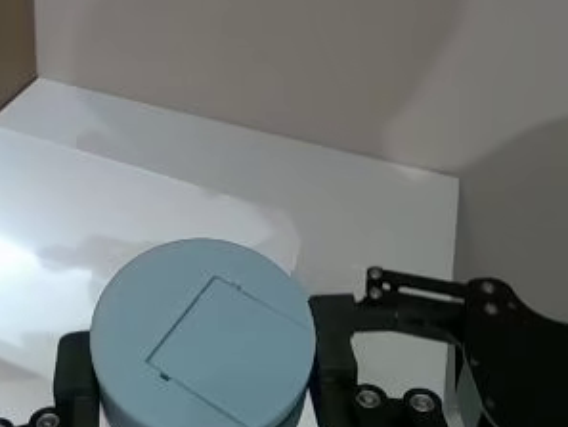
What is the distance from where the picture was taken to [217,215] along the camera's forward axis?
0.565 meters

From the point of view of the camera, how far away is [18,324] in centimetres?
57.8

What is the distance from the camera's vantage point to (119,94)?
86.0 cm

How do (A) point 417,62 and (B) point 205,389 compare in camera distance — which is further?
(A) point 417,62

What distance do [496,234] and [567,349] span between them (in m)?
0.577

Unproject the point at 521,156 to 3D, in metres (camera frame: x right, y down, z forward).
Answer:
(0.232, -0.060, 0.786)

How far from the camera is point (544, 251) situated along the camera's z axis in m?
0.848

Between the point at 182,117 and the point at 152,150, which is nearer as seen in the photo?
the point at 152,150

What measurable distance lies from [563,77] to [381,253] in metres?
0.235

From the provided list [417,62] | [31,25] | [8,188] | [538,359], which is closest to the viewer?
[538,359]

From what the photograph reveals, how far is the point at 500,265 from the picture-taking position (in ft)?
2.864

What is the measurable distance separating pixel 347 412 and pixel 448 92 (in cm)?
63.1

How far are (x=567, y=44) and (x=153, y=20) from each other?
405 millimetres

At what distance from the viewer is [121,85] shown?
2.787ft

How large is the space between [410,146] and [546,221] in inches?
6.14

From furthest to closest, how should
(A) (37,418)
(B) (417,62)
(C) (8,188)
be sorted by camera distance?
(B) (417,62) → (C) (8,188) → (A) (37,418)

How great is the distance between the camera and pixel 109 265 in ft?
2.052

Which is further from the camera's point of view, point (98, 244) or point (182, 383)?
point (98, 244)

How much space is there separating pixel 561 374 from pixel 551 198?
56.1 centimetres

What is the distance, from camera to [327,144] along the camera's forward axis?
833 mm

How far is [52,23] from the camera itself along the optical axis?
2.697ft

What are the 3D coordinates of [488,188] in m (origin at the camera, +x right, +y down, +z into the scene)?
(0.207, -0.029, 0.818)

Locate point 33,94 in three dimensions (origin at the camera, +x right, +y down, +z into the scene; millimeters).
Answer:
(-291, -136, 841)
